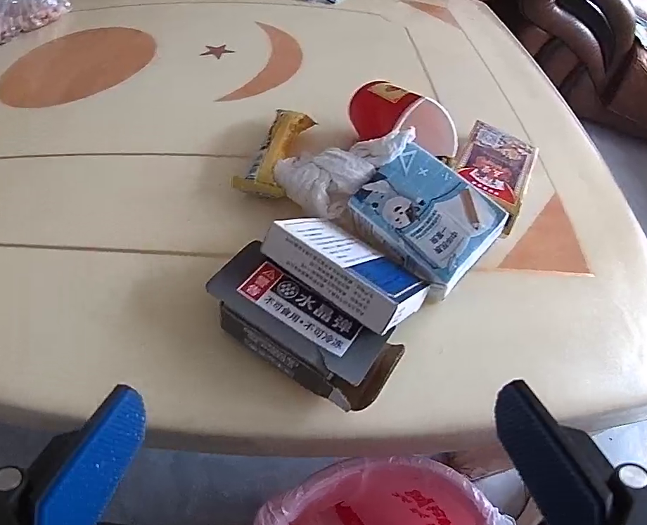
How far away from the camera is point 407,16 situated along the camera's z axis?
1.902 ft

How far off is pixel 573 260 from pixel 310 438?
262mm

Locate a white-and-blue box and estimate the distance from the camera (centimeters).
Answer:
(344,273), 22.1 centimeters

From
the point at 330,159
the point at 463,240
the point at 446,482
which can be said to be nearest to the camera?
the point at 463,240

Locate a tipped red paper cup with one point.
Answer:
(396, 115)

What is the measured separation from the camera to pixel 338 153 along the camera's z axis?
283 millimetres

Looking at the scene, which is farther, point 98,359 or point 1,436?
point 1,436

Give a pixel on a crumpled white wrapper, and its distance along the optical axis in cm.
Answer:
(326,171), 28.3 cm

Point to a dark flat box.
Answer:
[302, 333]

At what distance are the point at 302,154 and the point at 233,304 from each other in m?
0.17

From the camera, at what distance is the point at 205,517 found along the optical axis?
564mm

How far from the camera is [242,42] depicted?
1.516 ft

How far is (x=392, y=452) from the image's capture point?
0.24m

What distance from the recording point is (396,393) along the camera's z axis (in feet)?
0.80

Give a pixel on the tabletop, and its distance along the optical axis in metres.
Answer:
[41,266], 0.257 metres

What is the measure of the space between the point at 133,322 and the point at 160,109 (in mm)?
222

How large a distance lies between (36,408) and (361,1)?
676 millimetres

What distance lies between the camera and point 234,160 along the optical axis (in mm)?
338

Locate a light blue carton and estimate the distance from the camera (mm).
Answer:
(425, 224), 259 mm

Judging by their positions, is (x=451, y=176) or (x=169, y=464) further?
(x=169, y=464)

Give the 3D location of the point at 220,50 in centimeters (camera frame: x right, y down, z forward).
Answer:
(-11.8, -24.3, 44.5)

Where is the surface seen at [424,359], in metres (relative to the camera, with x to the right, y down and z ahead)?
(0.062, 0.060, 0.258)

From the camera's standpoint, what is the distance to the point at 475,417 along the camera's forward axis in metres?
0.24
